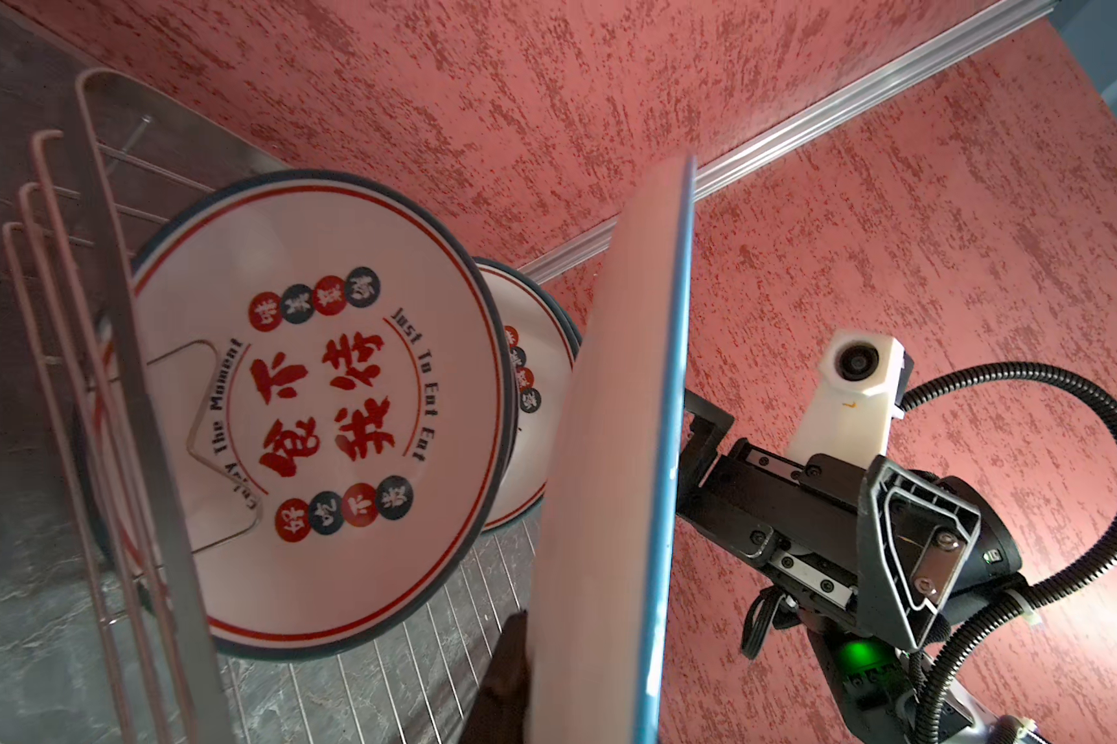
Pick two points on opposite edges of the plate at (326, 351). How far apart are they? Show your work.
Real size ≈ 19.4 cm
Edge pixels: (278, 173), (394, 624)
Size in the image = √((394 − 278)² + (624 − 173)²) = 466 px
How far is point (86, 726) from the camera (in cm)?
18.1
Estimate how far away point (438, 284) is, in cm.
20.0
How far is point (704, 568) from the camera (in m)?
0.720
